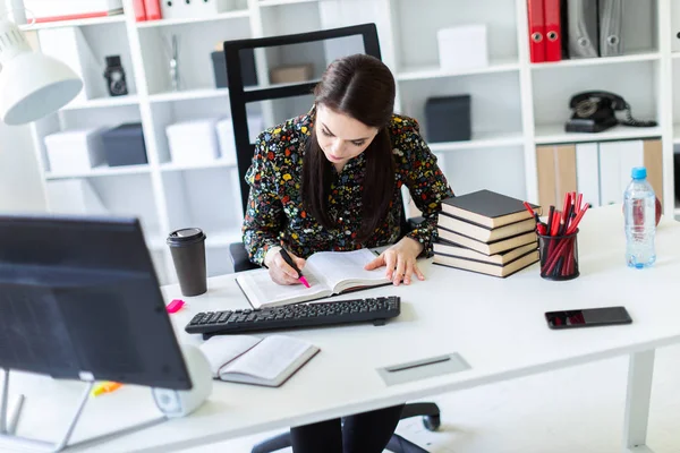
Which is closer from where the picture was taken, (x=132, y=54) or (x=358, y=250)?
(x=358, y=250)

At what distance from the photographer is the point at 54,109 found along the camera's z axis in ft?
4.91

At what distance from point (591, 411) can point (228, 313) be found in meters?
1.26

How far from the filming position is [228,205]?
12.4ft

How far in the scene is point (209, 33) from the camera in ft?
11.6

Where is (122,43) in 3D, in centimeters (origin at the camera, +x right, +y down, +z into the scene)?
(-93, -79, 358)

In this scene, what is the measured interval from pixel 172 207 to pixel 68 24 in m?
0.86

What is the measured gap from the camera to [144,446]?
1.22 meters

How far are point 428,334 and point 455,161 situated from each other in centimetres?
220

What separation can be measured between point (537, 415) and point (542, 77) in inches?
62.4

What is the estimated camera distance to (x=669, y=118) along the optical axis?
3127 millimetres

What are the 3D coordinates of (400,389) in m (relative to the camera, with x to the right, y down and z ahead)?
(0.09, 0.25, 1.30)

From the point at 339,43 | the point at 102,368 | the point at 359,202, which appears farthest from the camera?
the point at 339,43

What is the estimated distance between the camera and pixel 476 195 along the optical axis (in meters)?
1.88

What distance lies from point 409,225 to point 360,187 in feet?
0.66

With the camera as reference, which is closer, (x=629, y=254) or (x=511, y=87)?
(x=629, y=254)

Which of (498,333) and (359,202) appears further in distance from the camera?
(359,202)

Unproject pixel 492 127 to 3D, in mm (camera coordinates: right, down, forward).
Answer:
(648, -422, 3533)

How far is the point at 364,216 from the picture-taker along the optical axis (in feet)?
6.82

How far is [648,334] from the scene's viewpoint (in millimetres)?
1389

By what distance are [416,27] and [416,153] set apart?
4.95 ft

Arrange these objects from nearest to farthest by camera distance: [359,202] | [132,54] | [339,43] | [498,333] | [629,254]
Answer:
[498,333] < [629,254] < [359,202] < [339,43] < [132,54]

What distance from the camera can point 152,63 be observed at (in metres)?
3.44
